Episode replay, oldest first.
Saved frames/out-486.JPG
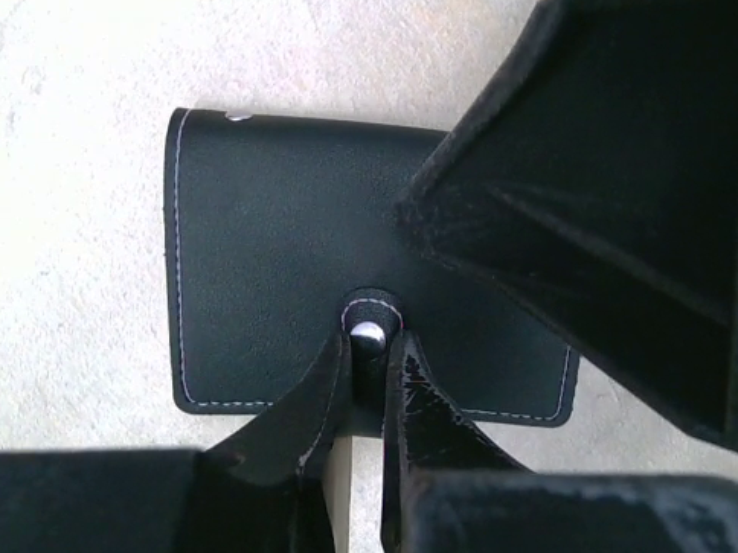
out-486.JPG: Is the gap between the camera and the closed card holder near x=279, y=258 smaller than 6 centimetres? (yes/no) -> no
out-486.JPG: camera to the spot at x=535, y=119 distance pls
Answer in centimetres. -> 8.2 centimetres
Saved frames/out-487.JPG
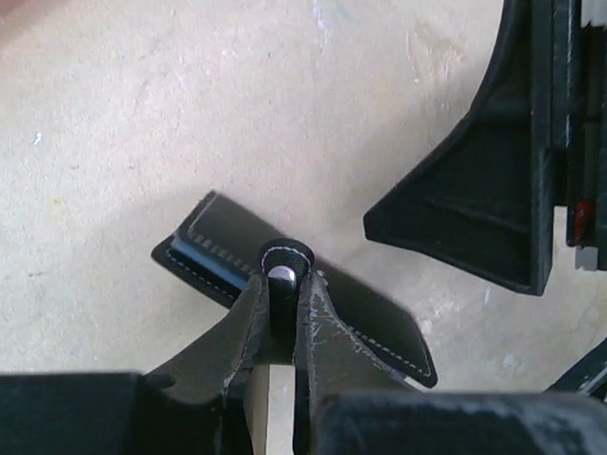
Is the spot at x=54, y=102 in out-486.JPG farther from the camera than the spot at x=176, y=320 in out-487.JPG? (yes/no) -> no
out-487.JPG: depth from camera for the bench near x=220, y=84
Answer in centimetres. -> 24.3 centimetres
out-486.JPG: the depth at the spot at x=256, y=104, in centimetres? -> 15.7 centimetres
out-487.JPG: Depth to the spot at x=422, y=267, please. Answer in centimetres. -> 25.5 centimetres
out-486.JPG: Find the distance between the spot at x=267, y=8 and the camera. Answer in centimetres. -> 15.2 centimetres
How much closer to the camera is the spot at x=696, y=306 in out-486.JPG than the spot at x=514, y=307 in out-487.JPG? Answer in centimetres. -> 19.1 centimetres
